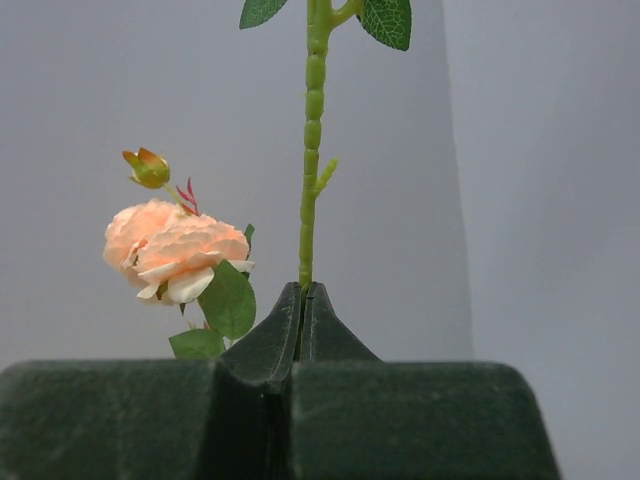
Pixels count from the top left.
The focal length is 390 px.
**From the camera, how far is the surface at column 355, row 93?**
0.489 metres

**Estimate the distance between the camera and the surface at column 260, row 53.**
0.452 metres

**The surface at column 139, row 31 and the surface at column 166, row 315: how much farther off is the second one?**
0.067 metres

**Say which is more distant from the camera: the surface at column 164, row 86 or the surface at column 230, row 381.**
the surface at column 164, row 86

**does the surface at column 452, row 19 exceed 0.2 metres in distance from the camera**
yes

